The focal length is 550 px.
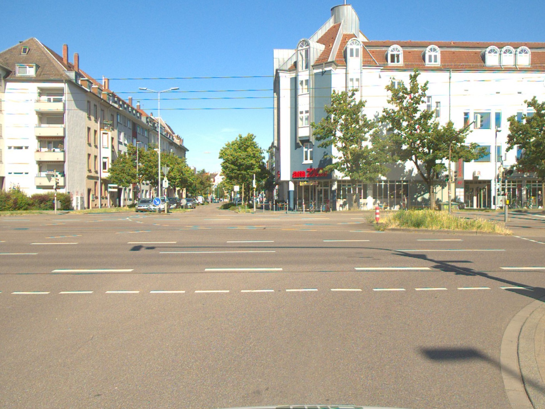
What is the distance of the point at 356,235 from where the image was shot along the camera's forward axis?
19151mm

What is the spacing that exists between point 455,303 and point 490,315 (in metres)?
0.74

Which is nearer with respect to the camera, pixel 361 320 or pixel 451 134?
pixel 361 320

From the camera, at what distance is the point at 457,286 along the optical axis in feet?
29.0

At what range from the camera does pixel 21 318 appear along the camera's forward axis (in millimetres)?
6814

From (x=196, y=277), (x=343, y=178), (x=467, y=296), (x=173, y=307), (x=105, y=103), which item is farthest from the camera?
(x=105, y=103)

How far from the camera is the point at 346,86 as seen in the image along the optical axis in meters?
54.8

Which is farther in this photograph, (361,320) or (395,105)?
(395,105)

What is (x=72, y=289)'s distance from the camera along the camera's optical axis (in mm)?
8777

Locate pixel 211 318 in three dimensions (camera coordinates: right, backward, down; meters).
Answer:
(-0.75, -6.78, 1.33)

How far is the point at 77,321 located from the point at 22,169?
61.8 meters

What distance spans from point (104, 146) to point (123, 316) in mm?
73292

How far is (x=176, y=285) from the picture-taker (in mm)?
9203

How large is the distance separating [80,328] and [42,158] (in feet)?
199

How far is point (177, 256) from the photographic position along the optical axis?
13.2 metres

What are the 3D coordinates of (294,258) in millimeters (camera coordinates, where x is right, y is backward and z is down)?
(501, -12483, 1177)

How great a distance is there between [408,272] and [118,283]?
17.2 ft

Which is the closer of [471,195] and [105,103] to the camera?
[471,195]

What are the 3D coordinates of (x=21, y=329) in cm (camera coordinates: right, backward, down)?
(-280, -625, 133)

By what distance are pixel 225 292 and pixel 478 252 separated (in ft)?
25.4

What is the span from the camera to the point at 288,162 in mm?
57229

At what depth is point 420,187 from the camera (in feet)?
185

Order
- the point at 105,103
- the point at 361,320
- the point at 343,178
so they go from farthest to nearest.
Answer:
the point at 105,103, the point at 343,178, the point at 361,320
